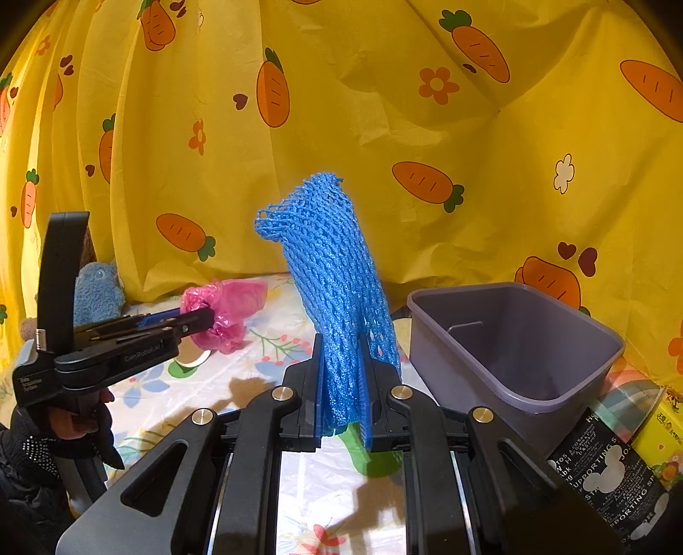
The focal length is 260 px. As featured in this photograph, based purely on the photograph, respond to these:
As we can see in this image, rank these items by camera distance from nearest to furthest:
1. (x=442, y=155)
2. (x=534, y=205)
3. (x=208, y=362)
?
(x=208, y=362) < (x=534, y=205) < (x=442, y=155)

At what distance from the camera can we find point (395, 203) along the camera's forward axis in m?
0.539

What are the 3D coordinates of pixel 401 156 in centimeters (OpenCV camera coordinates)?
(13.0, -25.7, 49.5)

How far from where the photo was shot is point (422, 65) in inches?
14.38

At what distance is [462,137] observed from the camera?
45.5cm

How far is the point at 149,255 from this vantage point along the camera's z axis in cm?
49.5

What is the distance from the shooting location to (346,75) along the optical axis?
43.5 cm

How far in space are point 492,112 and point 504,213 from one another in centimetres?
22.9

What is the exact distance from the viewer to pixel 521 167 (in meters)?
0.398

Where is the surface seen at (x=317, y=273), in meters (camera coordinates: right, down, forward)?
(-0.012, -0.003, 0.138)

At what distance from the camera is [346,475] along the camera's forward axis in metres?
0.182

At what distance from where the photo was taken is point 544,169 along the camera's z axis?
341 mm

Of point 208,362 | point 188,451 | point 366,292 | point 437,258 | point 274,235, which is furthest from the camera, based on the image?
point 437,258

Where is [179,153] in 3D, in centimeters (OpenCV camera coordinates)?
(-36.1, -28.6, 46.7)

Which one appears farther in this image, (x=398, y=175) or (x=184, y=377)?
(x=398, y=175)

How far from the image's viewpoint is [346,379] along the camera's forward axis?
0.103 meters

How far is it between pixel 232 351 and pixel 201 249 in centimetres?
32.1

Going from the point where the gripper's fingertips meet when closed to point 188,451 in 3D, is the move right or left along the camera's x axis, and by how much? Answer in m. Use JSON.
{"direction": "left", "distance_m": 0.041}

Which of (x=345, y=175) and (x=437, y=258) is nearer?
(x=345, y=175)

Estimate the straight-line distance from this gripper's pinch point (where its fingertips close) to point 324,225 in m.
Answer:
0.073

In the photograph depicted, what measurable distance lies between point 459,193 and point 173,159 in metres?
0.649

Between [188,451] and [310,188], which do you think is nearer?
[188,451]

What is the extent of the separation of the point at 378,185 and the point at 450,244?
21.5cm

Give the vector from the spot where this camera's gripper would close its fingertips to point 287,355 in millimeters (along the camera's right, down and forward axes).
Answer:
(-74, 68, 221)

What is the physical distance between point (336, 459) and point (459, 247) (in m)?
0.520

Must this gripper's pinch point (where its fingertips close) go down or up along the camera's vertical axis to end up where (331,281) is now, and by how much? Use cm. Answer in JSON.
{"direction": "up", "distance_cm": 3.6}

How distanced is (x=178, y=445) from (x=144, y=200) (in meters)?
0.609
